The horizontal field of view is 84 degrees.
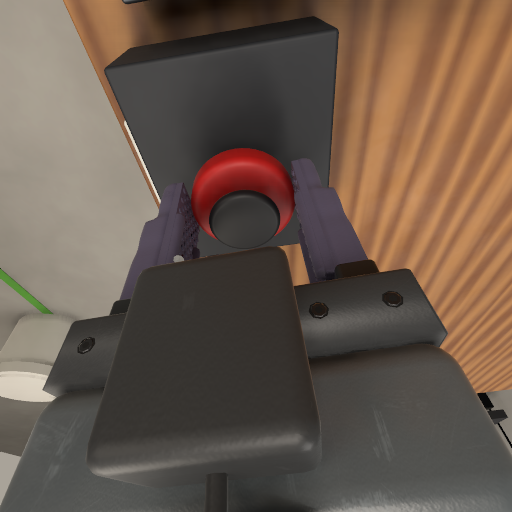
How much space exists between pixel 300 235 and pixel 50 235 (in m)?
1.457

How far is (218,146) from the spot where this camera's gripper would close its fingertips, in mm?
32

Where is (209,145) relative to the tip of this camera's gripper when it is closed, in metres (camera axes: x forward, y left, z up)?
(0.005, 0.018, 0.028)

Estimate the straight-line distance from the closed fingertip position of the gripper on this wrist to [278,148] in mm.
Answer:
36

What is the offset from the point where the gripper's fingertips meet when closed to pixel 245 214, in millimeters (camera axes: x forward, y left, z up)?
(-18, -3, -14)

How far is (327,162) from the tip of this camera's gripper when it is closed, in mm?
59

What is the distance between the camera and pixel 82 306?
64.25 inches

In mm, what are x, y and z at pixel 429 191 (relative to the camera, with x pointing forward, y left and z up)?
(253, -155, 58)

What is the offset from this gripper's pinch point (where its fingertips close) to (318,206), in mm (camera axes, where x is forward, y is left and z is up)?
(-43, -32, -14)

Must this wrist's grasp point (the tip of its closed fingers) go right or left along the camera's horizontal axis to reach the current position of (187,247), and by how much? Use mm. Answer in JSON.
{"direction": "left", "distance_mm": 25}

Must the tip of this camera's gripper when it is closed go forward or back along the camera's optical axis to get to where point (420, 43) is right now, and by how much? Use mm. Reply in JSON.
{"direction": "forward", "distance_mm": 20}

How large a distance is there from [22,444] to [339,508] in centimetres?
509.0

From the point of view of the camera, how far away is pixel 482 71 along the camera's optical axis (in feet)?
0.615

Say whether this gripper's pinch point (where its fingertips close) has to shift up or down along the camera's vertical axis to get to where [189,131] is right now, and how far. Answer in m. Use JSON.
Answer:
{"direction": "up", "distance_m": 0.033}

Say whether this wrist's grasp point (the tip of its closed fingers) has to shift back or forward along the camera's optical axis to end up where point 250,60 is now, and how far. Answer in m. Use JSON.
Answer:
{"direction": "back", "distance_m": 0.022}

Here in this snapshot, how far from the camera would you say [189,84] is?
0.137 metres

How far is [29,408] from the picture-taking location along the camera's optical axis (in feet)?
8.821

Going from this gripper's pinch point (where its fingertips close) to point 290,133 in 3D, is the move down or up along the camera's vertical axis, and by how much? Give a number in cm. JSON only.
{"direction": "up", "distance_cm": 3.4}

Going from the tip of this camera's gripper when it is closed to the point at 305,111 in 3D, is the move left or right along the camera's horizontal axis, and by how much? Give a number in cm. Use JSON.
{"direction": "right", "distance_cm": 3.4}

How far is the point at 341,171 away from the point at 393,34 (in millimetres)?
90
